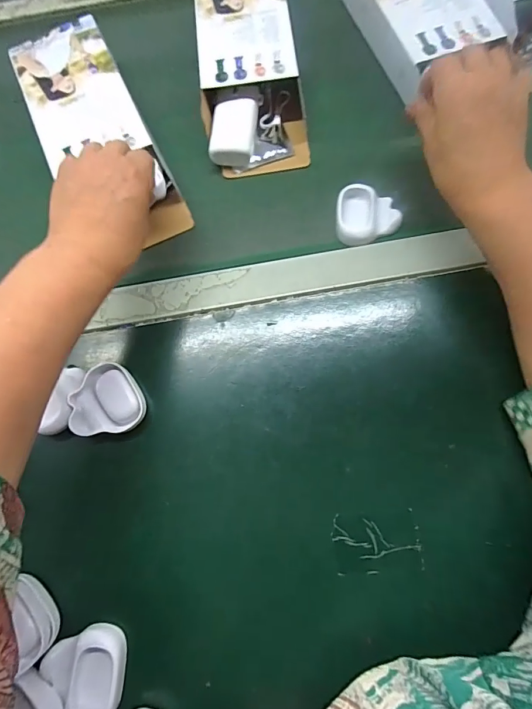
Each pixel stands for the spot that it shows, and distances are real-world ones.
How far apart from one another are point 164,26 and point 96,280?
0.381 metres

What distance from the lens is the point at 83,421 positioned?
0.341m

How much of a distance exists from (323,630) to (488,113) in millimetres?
405

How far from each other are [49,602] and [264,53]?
52.3cm

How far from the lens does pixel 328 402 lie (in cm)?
34.0

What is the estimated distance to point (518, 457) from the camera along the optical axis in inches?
12.43

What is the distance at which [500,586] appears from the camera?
0.947ft

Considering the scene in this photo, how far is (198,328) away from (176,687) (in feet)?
0.937

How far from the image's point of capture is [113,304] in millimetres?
376

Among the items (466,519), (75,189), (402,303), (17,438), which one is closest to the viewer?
(17,438)

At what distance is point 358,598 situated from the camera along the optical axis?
29.6 cm

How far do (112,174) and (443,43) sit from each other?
1.092ft

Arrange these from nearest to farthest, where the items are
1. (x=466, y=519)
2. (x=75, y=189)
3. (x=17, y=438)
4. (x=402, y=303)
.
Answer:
1. (x=17, y=438)
2. (x=75, y=189)
3. (x=466, y=519)
4. (x=402, y=303)

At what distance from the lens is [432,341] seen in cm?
35.2

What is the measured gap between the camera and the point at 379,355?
349 mm

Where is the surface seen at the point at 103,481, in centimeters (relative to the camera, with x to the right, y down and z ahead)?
(-14.2, 11.1, 33.9)

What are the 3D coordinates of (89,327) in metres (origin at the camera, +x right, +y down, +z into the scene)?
(-0.167, -0.026, 0.368)

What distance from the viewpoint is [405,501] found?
1.037ft

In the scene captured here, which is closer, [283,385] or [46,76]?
[283,385]

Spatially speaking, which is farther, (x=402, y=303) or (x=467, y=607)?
(x=402, y=303)

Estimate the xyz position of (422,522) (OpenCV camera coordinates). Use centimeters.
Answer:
(12.5, 13.4, 31.0)

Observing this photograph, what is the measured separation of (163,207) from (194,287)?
0.311 feet

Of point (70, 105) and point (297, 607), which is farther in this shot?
point (70, 105)
